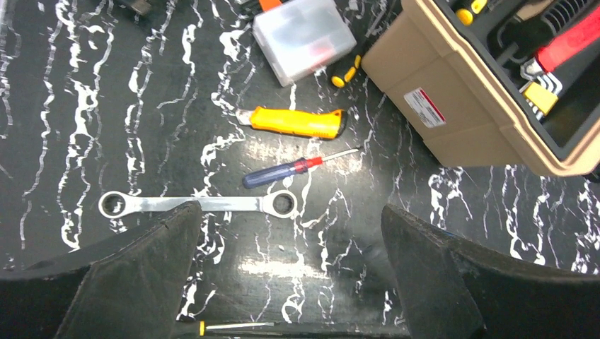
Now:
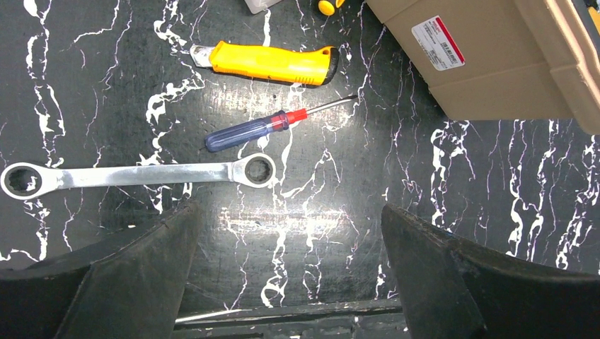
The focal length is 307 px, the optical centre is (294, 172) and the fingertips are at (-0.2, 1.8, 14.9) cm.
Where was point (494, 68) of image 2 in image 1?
[466, 126]
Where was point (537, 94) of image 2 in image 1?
[499, 146]
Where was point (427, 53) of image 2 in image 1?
[417, 114]
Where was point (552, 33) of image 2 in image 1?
[493, 103]
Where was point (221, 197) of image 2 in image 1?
[253, 224]
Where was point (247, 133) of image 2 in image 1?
[275, 174]
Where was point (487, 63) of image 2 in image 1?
[460, 122]
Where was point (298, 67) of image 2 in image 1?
[316, 125]
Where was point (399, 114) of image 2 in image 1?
[399, 161]
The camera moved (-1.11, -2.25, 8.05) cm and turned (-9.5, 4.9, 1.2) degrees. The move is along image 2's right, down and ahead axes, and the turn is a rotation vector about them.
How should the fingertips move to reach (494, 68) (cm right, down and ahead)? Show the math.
Match in image 1: (466, 126)
Lens distortion: small
With the camera's turn undone = (466, 126) rotated by (9.5, -4.9, -1.2) degrees = (437, 72)
Disparity in x = 437 - 494 = -57 px
Pixels from centre = 437 - 294 = 143 px
Depth = (focal length × move right - pixels from centre × move ahead) / disparity = (307 × (-1.11) - 143 × 8.05) / (-57) = (-340.77 - 1151.15) / (-57) = -1491.92 / (-57) = 26.2 cm
Right of the camera ≈ 17.3 cm
Down from the camera ≈ -9.0 cm
Offset = (right, down, depth) - fingertips = (17.3, -9.0, 26.2) - (-0.2, 1.8, 14.9) = (17.5, -10.8, 11.3) cm
Between the fingers? no
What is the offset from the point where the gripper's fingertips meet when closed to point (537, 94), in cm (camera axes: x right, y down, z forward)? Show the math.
Match in image 1: (499, 146)
Lens distortion: small
With the camera's turn undone = (499, 146) rotated by (9.5, -4.9, -1.2) degrees = (467, 92)
Disparity in x = 467 - 537 = -70 px
Pixels from centre = 467 - 294 = 173 px
Depth = (focal length × move right - pixels from centre × move ahead) / disparity = (307 × (-1.11) - 173 × 8.05) / (-70) = (-340.77 - 1392.65) / (-70) = -1733.42 / (-70) = 24.8 cm
Right of the camera ≈ 20.0 cm
Down from the camera ≈ -6.4 cm
Offset = (right, down, depth) - fingertips = (20.0, -6.4, 24.8) - (-0.2, 1.8, 14.9) = (20.2, -8.2, 9.9) cm
Between the fingers? no
